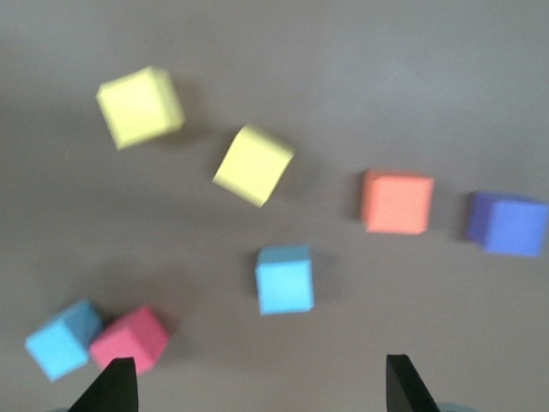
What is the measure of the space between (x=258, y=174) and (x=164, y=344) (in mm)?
275

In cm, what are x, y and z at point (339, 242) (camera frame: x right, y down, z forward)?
(8.3, 4.7, 53.8)

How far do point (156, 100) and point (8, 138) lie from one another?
22.2 cm

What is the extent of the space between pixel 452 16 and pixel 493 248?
0.862 ft

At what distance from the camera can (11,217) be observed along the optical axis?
55.6 centimetres

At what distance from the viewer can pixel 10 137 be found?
1.745 ft

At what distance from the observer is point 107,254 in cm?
56.3

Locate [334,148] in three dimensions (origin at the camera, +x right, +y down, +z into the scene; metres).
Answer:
(0.073, -0.069, 0.511)

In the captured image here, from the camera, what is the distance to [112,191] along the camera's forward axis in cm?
54.2

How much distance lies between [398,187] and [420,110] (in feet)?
0.351

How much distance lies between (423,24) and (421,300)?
13.30 inches

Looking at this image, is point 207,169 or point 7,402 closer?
point 207,169

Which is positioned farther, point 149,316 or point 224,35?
point 149,316

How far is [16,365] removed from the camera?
2.006 ft

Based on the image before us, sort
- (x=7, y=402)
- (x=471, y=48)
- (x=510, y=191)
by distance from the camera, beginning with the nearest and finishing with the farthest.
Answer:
(x=471, y=48)
(x=510, y=191)
(x=7, y=402)

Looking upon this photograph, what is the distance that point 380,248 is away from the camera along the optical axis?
1.755ft

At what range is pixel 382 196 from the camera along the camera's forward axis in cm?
45.9

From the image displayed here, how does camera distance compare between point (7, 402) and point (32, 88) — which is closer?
point (32, 88)

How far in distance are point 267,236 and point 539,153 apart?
0.344 metres

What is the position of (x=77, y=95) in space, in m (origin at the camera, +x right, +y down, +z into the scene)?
(-0.237, -0.133, 0.517)

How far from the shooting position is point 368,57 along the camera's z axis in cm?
48.2

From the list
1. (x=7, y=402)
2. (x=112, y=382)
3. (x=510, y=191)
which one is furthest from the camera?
(x=7, y=402)

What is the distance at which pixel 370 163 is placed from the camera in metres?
0.512
